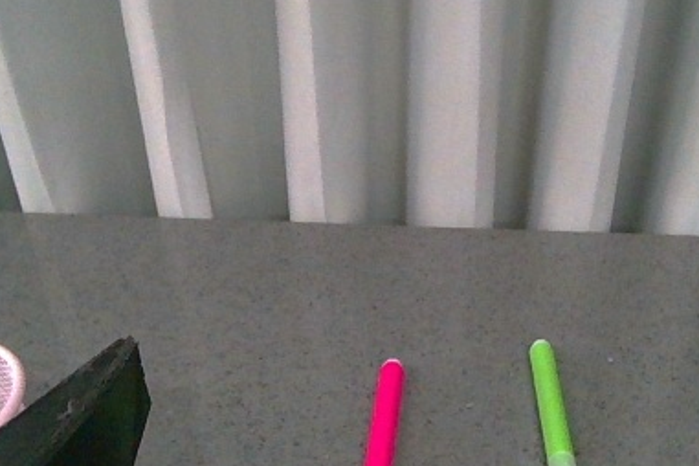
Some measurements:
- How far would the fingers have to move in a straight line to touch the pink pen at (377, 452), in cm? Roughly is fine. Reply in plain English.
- The gap between the jaw tips and the pink pen at (377, 452) is about 34 centimeters.
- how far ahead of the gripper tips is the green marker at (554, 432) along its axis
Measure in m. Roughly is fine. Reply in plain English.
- Looking down the gripper's axis, the fingertips are behind the green marker at (554, 432) by 0.23 meters.
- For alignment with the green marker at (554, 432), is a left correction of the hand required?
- no
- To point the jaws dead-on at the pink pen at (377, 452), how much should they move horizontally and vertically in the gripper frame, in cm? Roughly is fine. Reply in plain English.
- In gripper coordinates, pointing the fingers straight at the pink pen at (377, 452) calls for a shift of 1 centimeter to the left and 26 centimeters down.
